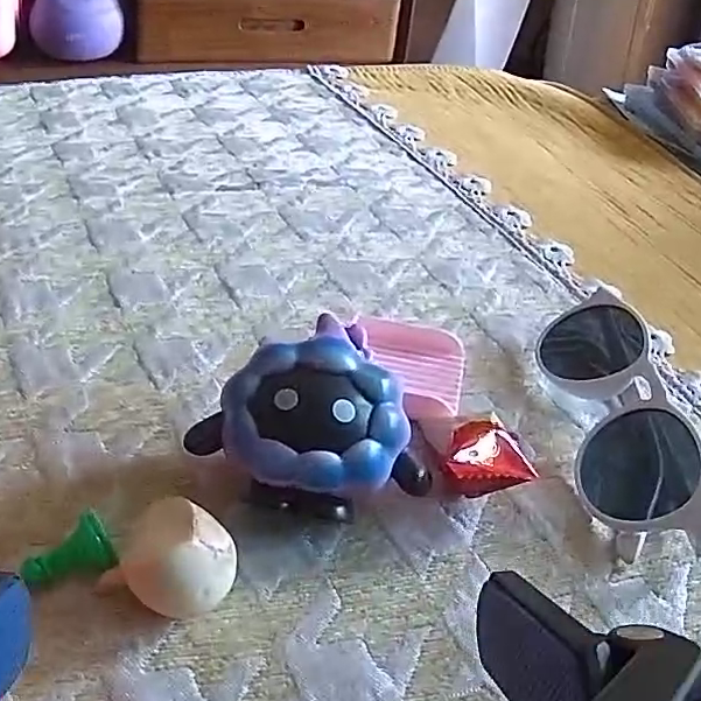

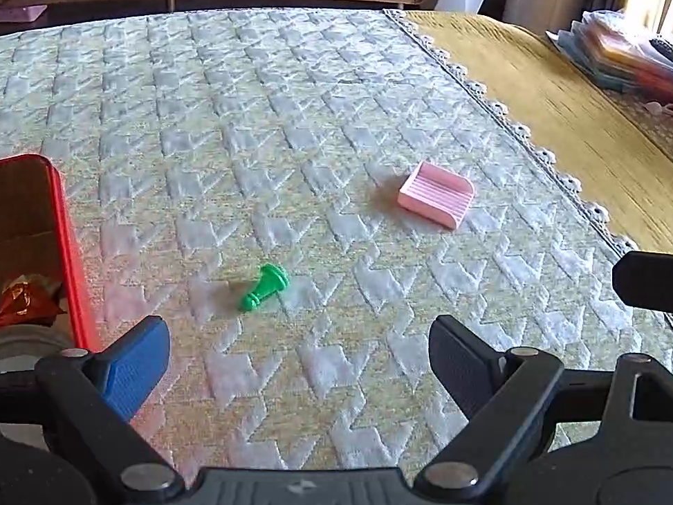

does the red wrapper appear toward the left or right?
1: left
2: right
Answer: 1: left
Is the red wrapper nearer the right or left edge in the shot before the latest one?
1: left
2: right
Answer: 2: right
